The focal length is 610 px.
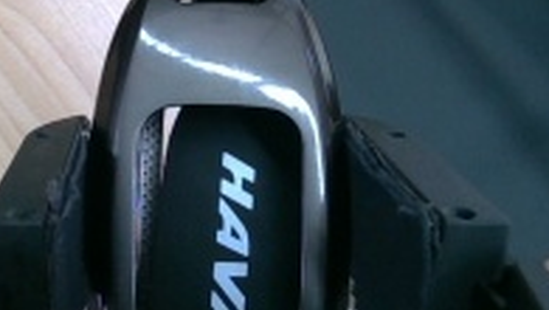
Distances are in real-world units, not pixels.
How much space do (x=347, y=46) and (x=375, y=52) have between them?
0.011m

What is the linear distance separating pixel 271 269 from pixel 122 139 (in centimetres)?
2.7

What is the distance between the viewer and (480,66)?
0.843 ft

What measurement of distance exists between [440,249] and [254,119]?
2.8 centimetres

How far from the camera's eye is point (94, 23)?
0.238 m

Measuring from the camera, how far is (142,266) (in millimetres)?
83

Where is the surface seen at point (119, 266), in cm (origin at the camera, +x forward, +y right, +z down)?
(8.2, -2.1, 1.5)

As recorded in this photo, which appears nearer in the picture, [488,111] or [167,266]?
[167,266]

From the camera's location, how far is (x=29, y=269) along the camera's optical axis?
2.56 inches

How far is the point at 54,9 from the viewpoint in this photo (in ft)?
0.778

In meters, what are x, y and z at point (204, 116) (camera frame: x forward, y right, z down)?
(0.083, -0.010, -0.005)

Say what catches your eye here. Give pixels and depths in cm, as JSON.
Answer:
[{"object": "black oval tray", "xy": [480, 15], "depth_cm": 26.2}, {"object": "glossy black key fob", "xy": [215, 215], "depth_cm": 8.3}]

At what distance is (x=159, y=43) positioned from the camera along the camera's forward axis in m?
0.083

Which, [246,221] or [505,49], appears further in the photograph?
[505,49]

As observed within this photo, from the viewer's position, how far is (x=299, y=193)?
0.086m

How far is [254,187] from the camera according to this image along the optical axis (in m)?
0.084

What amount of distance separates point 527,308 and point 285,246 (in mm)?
29
